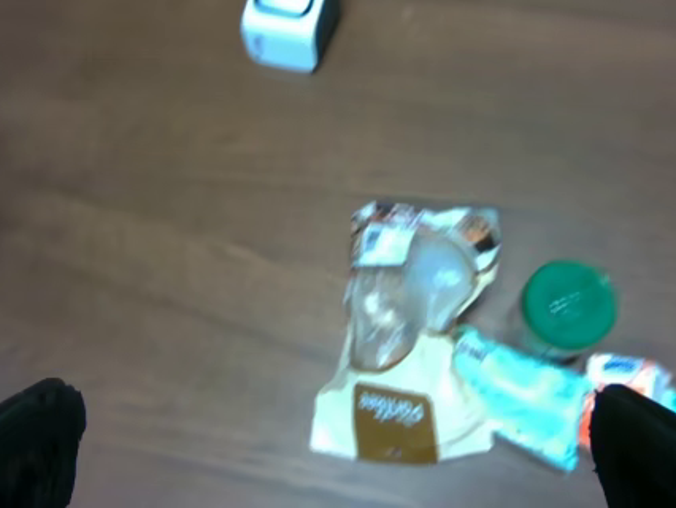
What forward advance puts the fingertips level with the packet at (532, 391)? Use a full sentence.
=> The axial distance from the jaws to the packet at (532, 391) is 24.6 cm.
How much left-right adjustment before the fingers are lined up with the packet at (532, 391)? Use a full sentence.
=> Compared with the fingertips, the packet at (532, 391) sits off to the side by 14.7 cm right.
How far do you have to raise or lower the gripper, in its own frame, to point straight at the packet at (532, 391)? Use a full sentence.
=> The TCP, moving up or down in gripper coordinates to center on the packet at (532, 391), needs to go 22.4 cm down.
